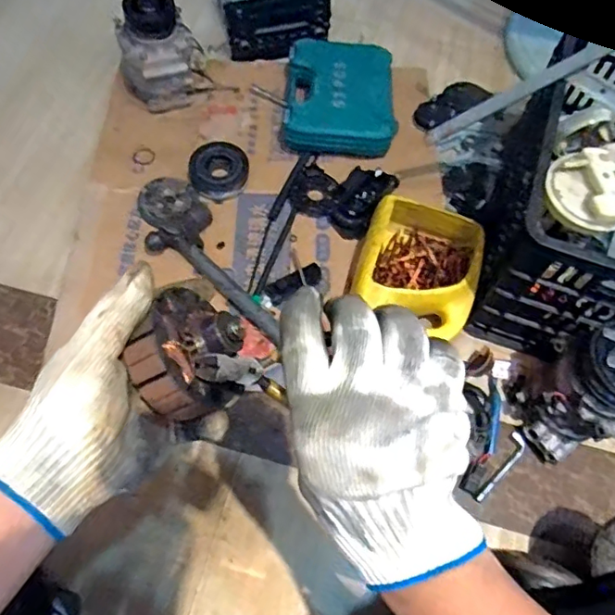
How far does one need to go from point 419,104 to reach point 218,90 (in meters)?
0.411

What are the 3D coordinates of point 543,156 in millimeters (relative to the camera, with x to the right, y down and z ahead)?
(306, -197, 716)

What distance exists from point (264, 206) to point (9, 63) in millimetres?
649

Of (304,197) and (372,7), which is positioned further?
(372,7)

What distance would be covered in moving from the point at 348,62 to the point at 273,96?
0.166 meters

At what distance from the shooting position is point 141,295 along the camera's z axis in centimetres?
30.7

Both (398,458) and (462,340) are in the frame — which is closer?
(398,458)

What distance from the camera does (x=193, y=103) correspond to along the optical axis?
110.9cm

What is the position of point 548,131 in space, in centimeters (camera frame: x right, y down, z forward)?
(31.7, -23.2, 72.3)

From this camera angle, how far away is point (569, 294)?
2.421 ft

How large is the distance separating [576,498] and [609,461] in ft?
0.254

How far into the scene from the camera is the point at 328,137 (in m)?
1.012

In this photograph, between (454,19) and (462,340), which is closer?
(462,340)

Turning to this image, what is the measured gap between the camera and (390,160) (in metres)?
1.049

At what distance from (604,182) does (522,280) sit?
0.513ft

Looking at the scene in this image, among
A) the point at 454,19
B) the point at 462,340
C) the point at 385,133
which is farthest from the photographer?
the point at 454,19

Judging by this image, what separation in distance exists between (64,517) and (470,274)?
2.252ft

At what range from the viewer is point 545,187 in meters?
0.724

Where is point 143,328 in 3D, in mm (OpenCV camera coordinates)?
(-94, 12, 316)

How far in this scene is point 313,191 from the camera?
100.9 cm

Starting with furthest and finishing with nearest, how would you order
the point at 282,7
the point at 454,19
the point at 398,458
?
the point at 454,19 → the point at 282,7 → the point at 398,458

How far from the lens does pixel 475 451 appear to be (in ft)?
2.624

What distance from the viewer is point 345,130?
100.6 centimetres
